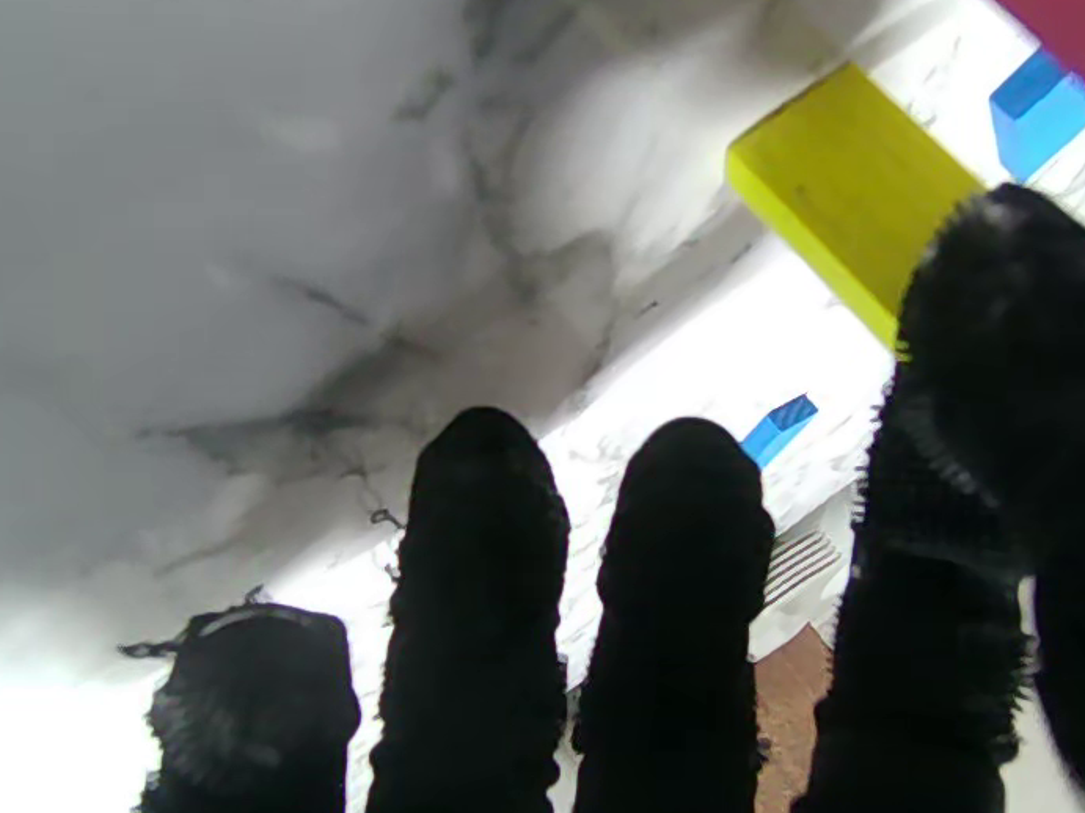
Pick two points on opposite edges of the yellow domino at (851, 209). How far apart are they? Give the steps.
Real size ≈ 2.1 cm
Endpoints: (802, 259), (929, 132)
Size in the image = √((929 − 802)² + (259 − 132)²) = 180 px
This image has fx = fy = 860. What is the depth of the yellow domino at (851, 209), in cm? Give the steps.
Depth = focal length × real size / size in the image = 860 × 2.1 / 180 = 10.0 cm
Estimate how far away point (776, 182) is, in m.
0.10
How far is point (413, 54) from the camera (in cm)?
6.2
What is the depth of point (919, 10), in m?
0.10
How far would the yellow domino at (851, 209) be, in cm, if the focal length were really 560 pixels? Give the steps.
Depth = focal length × real size / size in the image = 560 × 2.1 / 180 = 6.5 cm
